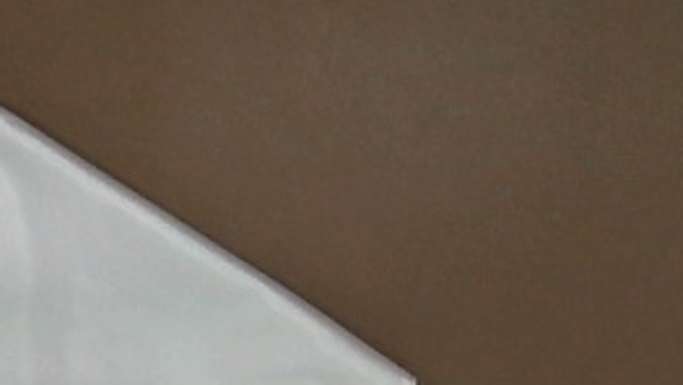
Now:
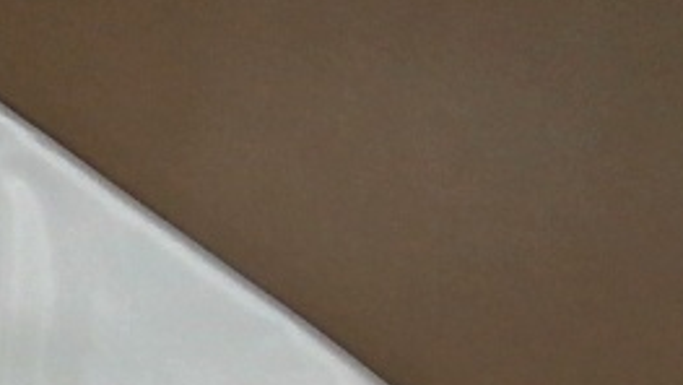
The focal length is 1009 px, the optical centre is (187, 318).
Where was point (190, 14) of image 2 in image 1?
out of view
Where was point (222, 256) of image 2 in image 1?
[196, 226]
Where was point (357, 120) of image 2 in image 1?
[321, 86]
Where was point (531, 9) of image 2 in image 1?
out of view
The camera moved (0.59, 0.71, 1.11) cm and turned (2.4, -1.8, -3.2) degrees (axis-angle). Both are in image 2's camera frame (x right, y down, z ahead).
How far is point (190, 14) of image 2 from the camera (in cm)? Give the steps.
Same point in image 1: out of view, so can't triangulate
Depth: about 56.8 cm
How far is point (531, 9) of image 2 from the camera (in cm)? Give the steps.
Same point in image 1: out of view, so can't triangulate
Depth: about 56.3 cm
